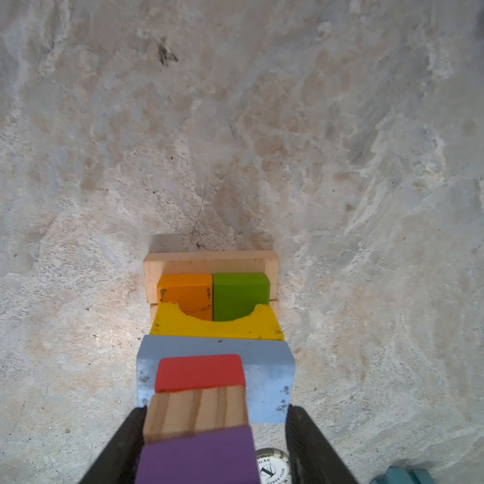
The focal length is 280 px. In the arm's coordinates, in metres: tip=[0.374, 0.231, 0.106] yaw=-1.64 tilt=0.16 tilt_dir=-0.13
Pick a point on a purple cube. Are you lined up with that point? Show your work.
Purple cube: pixel (201, 464)
Spot straight below the gripper: (211, 328)
Error right in the image ≈ -0.002 m
Error up in the image ≈ 0.013 m, after correcting for the viewing angle (in raw pixels, the point is below the landing spot)
Image right, in the arm's axes = (cos(yaw), sin(yaw)) = (cos(-1.64), sin(-1.64)) = (-0.069, -0.998)
Image up, in the arm's axes = (-sin(yaw), cos(yaw)) = (0.998, -0.069)
Move = error right × image right + error up × image up = -0.002 × (-0.069, -0.998) + 0.013 × (0.998, -0.069) = (0.013, 0.001) m
Goal = tip + move = (0.374, 0.231) + (0.013, 0.001) = (0.387, 0.232) m
Distance to move = √(0.013² + 0.001²) = 0.013 m
Lined up (within 0.02 m)? 0.013 < 0.02, so yes
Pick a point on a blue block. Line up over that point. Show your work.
Blue block: pixel (268, 361)
Spot straight below the gripper: (211, 328)
Error right in the image ≈ 0.022 m
Error up in the image ≈ 0.011 m, after correcting for the viewing angle (in raw pixels, the point is below the landing spot)
Image right, in the arm's axes = (cos(yaw), sin(yaw)) = (cos(-1.64), sin(-1.64)) = (-0.069, -0.998)
Image up, in the arm's axes = (-sin(yaw), cos(yaw)) = (0.998, -0.069)
Move = error right × image right + error up × image up = 0.022 × (-0.069, -0.998) + 0.011 × (0.998, -0.069) = (0.009, -0.023) m
Goal = tip + move = (0.374, 0.231) + (0.009, -0.023) = (0.383, 0.208) m
Distance to move = √(0.009² + (-0.023)²) = 0.025 m
Already lined up (within 0.02 m)? 0.025 ≥ 0.02, so no
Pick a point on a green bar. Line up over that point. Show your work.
Green bar: pixel (240, 290)
Spot straight below the gripper: (211, 328)
Error right in the image ≈ 0.016 m
Error up in the image ≈ 0.021 m
Image right, in the arm's axes = (cos(yaw), sin(yaw)) = (cos(-1.64), sin(-1.64)) = (-0.069, -0.998)
Image up, in the arm's axes = (-sin(yaw), cos(yaw)) = (0.998, -0.069)
Move = error right × image right + error up × image up = 0.016 × (-0.069, -0.998) + 0.021 × (0.998, -0.069) = (0.020, -0.017) m
Goal = tip + move = (0.374, 0.231) + (0.020, -0.017) = (0.394, 0.214) m
Distance to move = √(0.020² + (-0.017)²) = 0.026 m
Already lined up (within 0.02 m)? 0.026 ≥ 0.02, so no
